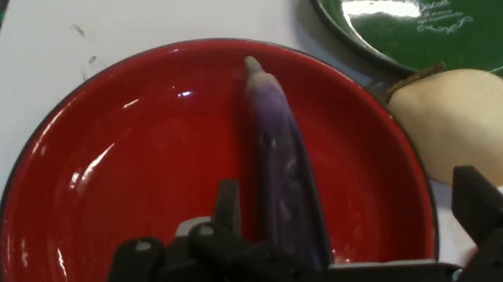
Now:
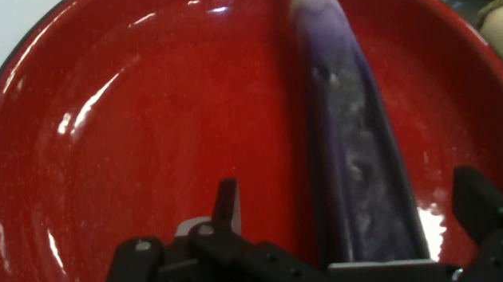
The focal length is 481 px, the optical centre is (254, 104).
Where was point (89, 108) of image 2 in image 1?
[91, 169]
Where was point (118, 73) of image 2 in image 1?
[115, 142]
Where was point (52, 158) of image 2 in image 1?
[63, 207]
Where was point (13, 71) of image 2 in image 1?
[37, 142]
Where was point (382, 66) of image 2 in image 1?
[317, 133]
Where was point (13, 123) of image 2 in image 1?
[36, 181]
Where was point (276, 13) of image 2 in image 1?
[237, 93]
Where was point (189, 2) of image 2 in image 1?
[171, 88]
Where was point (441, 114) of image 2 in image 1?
[361, 169]
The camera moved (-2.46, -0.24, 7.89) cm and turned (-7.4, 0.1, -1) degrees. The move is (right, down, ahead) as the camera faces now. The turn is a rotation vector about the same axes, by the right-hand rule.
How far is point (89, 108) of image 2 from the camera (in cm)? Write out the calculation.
Same point in image 1: (91, 169)
Lens distortion: small
Without the rotation = (91, 169) rotated by (7.4, -0.1, 1) degrees = (91, 104)
Disparity in y = 104 - 108 = -4 px, too small to triangulate
Depth by eye: about 23.9 cm
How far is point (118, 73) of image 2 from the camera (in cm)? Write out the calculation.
Same point in image 1: (115, 142)
Lens distortion: small
Without the rotation = (115, 142) rotated by (7.4, -0.1, 1) degrees = (114, 77)
Disparity in x = 114 - 118 = -4 px, too small to triangulate
Depth by eye: about 25.0 cm
